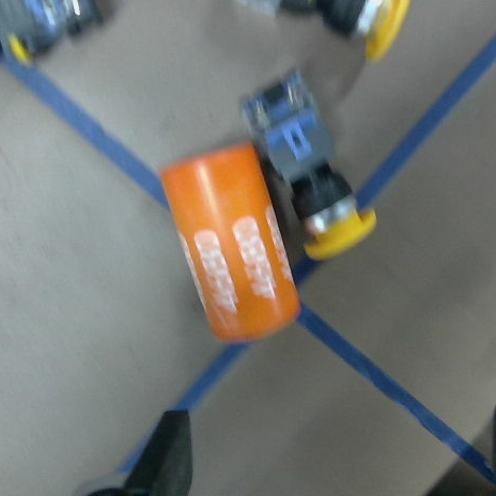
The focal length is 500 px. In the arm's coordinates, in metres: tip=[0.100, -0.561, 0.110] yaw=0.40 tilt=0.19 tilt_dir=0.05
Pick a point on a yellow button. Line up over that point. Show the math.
Yellow button: pixel (312, 181)
Where the gripper would land: (284, 308)
Offset right in the picture: about 0.012 m
Offset up in the picture: about 0.072 m
Picture right, in the arm's axes = (cos(yaw), sin(yaw)) = (cos(0.40), sin(0.40)) = (0.921, 0.389)
Picture up, in the arm's axes = (-sin(yaw), cos(yaw)) = (-0.389, 0.921)
Move = offset right * picture right + offset up * picture up = 0.012 * (0.921, 0.389) + 0.072 * (-0.389, 0.921) = (-0.017, 0.071) m
Goal = tip + move = (0.100, -0.561) + (-0.017, 0.071) = (0.083, -0.490) m
Distance to move = sqrt((-0.017)^2 + 0.071^2) = 0.073 m
Lined up already (within 0.02 m)? 0.073 >= 0.02, so no
